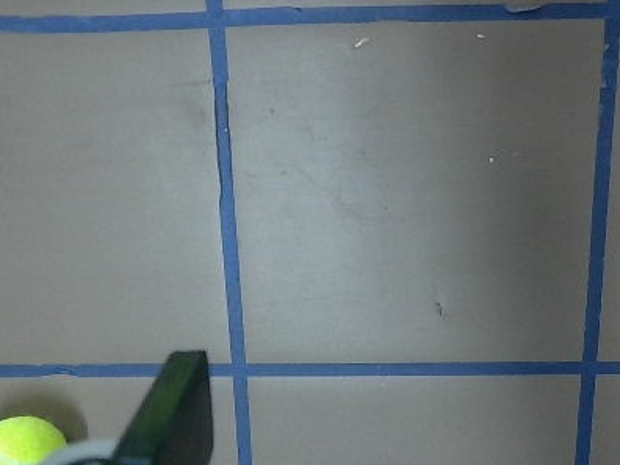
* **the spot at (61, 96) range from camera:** 46 cm.
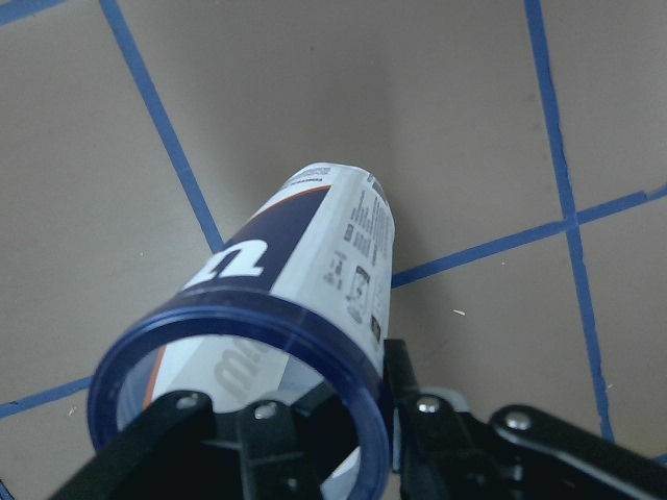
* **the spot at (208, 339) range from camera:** 17 cm.
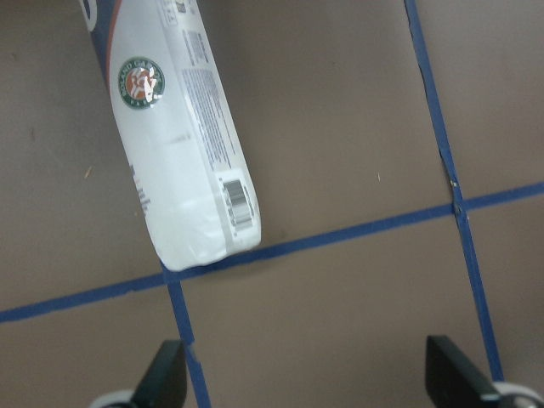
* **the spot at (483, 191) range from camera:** 33 cm.
